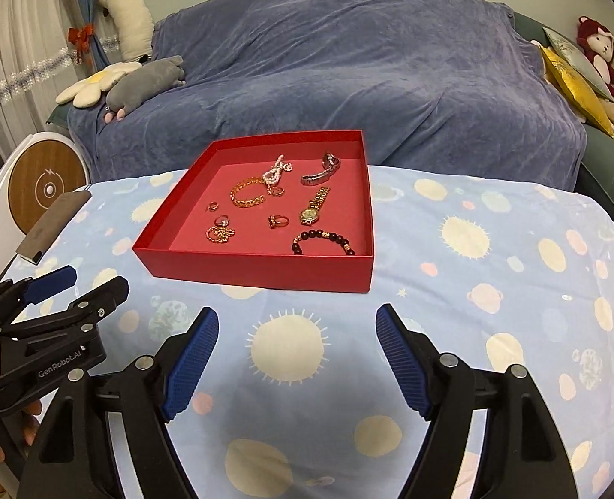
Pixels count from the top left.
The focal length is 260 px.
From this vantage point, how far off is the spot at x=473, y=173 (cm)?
68.5

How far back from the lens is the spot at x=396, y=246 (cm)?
26.7

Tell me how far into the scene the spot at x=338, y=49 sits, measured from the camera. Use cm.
84.8

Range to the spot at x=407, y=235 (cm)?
27.6

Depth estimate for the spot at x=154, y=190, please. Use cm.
39.8

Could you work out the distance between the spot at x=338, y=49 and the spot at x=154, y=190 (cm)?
93.2

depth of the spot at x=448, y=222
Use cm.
28.5

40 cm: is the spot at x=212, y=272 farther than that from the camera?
no

